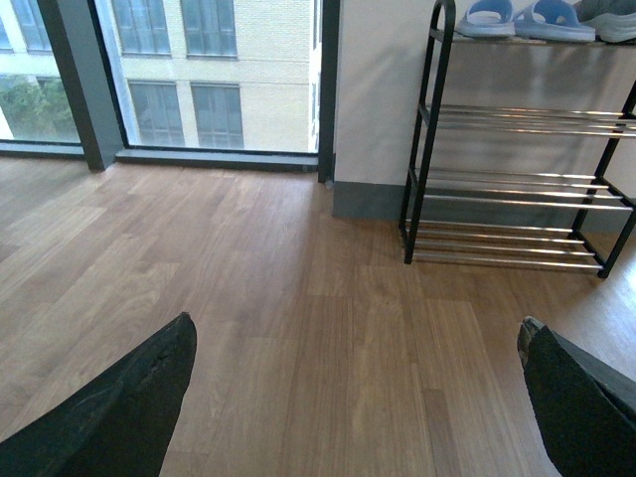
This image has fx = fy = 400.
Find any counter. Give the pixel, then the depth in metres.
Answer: Not found.
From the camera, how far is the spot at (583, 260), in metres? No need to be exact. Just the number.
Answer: 1.02
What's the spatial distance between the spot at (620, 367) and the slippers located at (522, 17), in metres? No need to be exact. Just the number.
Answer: 0.69
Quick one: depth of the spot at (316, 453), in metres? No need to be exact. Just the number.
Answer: 0.59
